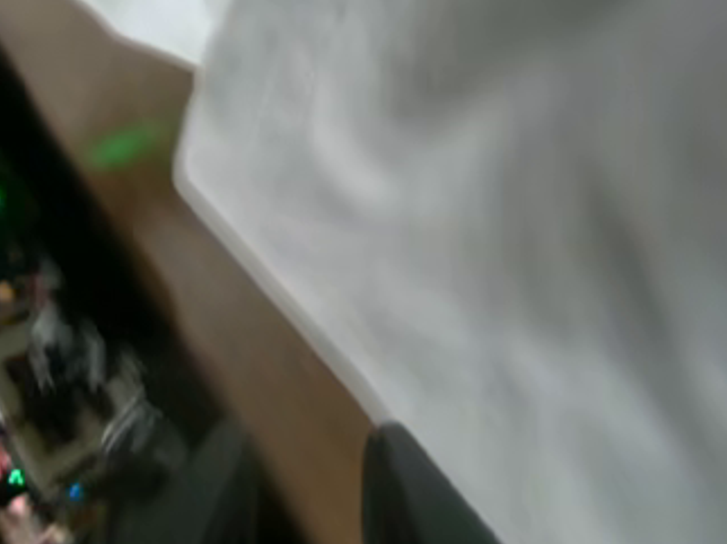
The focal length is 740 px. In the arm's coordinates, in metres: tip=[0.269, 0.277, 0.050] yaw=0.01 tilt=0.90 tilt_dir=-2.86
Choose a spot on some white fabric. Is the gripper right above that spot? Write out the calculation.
White fabric: at (608, 168)
Going straight down, the gripper lands at: (591, 251)
Error right in the picture ≈ -0.001 m
Error up in the picture ≈ 0.017 m
Picture right, in the arm's axes = (cos(yaw), sin(yaw)) = (cos(0.01), sin(0.01)) = (1.000, 0.010)
Picture up, in the arm's axes = (-sin(yaw), cos(yaw)) = (-0.010, 1.000)
Move = error right × picture right + error up × picture up = -0.001 × (1.000, 0.010) + 0.017 × (-0.010, 1.000) = (-0.001, 0.017) m
Target = tip + move = (0.269, 0.277) + (-0.001, 0.017) = (0.268, 0.294) m
Distance to move = √((-0.001)² + 0.017²) = 0.017 m
Lined up (within 0.02 m)? 0.017 < 0.02, so yes
